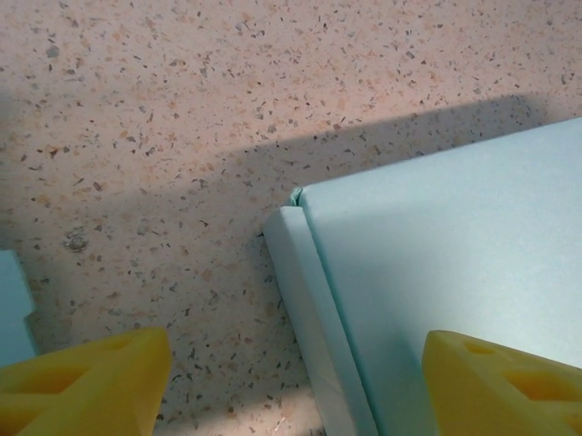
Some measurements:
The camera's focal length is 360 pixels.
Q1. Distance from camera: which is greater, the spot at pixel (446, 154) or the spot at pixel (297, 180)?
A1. spot at pixel (297, 180)

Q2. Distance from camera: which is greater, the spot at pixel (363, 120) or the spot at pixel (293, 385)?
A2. spot at pixel (363, 120)

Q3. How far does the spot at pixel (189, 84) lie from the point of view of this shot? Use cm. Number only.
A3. 14.1

